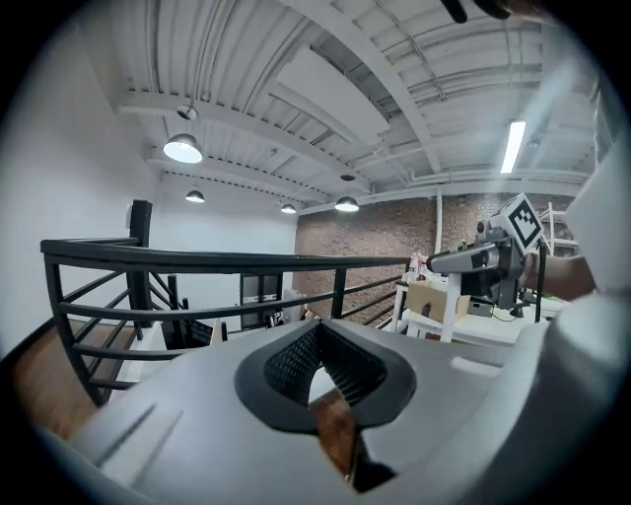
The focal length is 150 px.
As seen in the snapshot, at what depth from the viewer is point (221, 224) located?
15.884 ft

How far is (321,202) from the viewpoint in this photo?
5.87 metres

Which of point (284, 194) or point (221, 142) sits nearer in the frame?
point (221, 142)

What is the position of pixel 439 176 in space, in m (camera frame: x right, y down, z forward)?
(2.438, -1.407, 2.270)

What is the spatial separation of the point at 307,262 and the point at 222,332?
5.34 m

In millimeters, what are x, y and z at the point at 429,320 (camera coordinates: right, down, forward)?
(504, 325, 526)

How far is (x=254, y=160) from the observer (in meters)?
3.28

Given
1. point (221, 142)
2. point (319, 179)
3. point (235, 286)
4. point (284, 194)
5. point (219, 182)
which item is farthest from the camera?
point (284, 194)

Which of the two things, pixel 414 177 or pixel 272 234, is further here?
pixel 272 234

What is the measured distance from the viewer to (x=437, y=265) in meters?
0.18

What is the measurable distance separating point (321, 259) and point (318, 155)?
2725 mm

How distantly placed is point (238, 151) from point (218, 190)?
8.248ft

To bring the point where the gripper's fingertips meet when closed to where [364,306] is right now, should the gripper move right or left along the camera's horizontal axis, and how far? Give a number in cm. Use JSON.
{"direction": "right", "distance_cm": 39.0}

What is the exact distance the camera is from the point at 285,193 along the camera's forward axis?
5894 mm

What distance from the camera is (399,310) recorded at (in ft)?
4.37

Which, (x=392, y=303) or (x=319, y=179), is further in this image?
(x=319, y=179)

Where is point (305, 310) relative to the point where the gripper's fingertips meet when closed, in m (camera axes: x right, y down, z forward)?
(-0.475, 2.664, 5.962)

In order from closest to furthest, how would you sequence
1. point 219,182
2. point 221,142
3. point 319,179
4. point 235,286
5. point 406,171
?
point 221,142 < point 406,171 < point 319,179 < point 219,182 < point 235,286

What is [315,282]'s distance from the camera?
5848mm

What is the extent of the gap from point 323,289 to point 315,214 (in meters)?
3.09

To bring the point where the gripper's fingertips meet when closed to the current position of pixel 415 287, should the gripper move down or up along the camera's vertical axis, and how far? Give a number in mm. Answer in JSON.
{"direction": "down", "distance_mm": 144}

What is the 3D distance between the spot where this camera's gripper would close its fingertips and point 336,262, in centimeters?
76.9

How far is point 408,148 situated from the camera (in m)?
2.21

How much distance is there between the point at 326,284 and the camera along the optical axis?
17.490 feet

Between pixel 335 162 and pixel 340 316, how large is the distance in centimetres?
314.6

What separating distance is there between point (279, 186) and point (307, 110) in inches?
120.00

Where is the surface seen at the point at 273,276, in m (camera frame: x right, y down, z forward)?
(-1.956, 1.368, 6.627)
